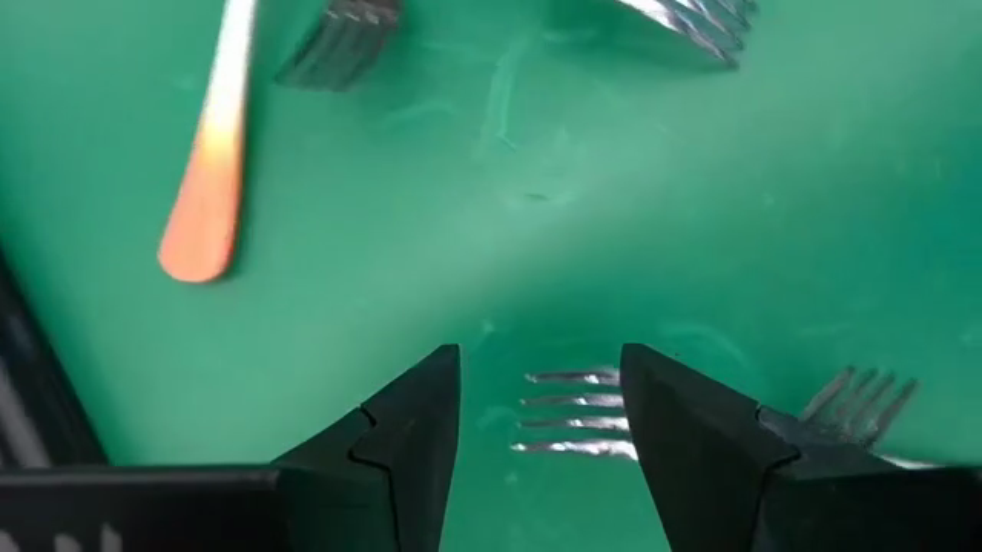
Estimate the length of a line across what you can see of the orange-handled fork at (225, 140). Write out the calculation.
Actual size ≈ 8.4 cm
Opposite edges: (188, 280), (253, 37)
Size in pixels = √((253 - 188)² + (280 - 37)²) = 252 px
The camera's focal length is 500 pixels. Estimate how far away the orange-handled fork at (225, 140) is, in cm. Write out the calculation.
Distance = focal length × actual size / size in pixels = 500 × 8.4 / 252 = 16.7 cm
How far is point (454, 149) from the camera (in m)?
0.158
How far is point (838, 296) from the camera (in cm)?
14.8
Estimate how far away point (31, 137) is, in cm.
17.1
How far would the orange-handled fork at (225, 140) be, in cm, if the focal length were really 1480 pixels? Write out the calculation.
Distance = focal length × actual size / size in pixels = 1480 × 8.4 / 252 = 49.3 cm
